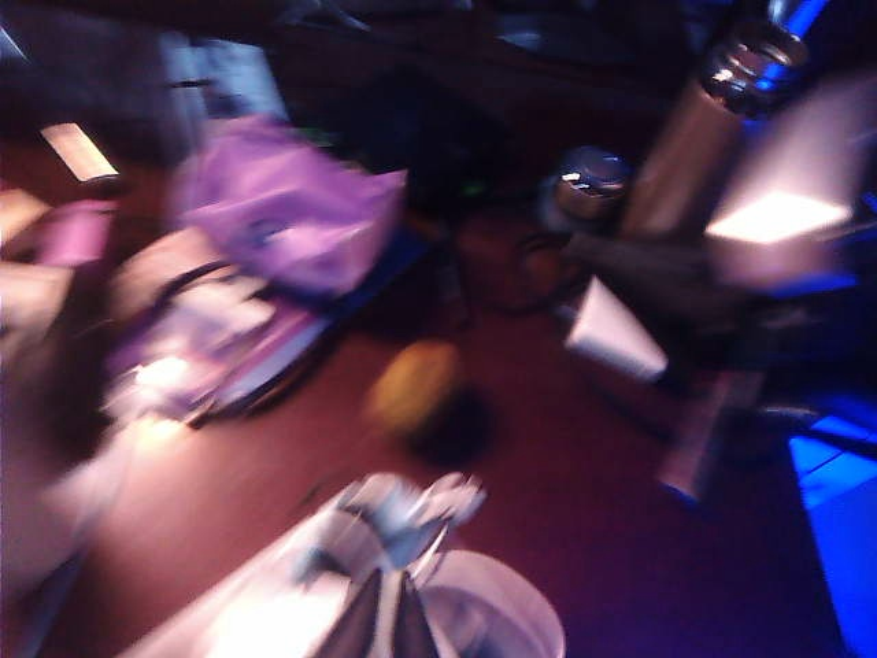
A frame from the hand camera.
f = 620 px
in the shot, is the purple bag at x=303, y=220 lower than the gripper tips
No.

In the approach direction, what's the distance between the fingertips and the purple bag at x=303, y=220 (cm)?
Roughly 36.9 cm.

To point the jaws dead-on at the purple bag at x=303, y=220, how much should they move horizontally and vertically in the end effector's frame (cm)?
Left by 10.1 cm, then down by 7.0 cm.

